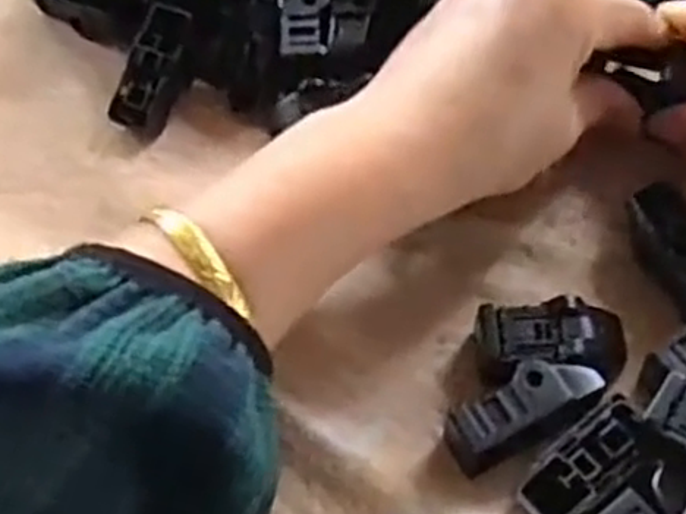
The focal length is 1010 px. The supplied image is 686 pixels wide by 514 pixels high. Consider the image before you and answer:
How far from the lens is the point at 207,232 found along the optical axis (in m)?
0.289

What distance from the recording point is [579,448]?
290mm

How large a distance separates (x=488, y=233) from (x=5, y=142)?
0.593ft

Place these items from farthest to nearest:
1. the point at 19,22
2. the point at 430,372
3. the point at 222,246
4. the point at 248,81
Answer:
the point at 19,22
the point at 248,81
the point at 430,372
the point at 222,246

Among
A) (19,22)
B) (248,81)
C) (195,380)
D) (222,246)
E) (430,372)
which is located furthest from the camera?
(19,22)

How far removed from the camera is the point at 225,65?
388 mm

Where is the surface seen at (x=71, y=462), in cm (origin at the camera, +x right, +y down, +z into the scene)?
(-6.7, 5.1, 26.0)

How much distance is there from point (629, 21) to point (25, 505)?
0.233 m

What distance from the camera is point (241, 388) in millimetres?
259

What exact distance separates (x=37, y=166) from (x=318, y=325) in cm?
12.4

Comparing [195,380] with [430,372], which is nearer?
[195,380]

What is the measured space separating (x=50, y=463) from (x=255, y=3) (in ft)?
0.641

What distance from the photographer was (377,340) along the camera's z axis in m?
0.337

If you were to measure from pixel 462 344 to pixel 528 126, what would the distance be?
0.075 metres

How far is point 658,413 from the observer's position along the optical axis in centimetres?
28.0

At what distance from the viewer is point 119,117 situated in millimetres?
383

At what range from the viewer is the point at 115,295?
27.1 centimetres

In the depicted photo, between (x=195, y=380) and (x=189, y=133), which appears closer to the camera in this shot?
(x=195, y=380)

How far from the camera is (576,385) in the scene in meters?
0.300

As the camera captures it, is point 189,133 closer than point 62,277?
No

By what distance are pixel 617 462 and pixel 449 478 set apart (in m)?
0.051

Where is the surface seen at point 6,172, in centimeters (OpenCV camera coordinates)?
(-12.0, -3.0, 38.1)

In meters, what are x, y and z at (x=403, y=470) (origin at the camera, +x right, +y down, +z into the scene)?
(0.018, 0.064, 0.303)
